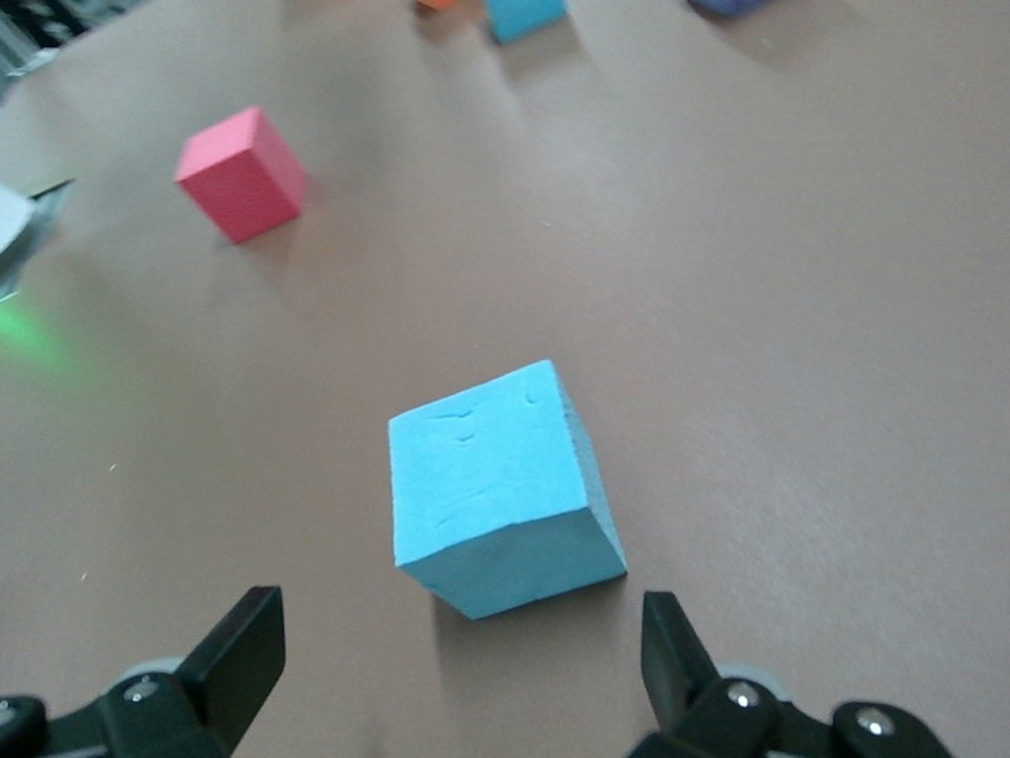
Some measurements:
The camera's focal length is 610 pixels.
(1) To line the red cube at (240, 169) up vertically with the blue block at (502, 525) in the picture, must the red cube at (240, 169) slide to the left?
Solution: no
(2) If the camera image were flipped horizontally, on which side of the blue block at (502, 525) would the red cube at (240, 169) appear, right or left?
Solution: right
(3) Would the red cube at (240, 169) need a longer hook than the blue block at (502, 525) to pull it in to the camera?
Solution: yes
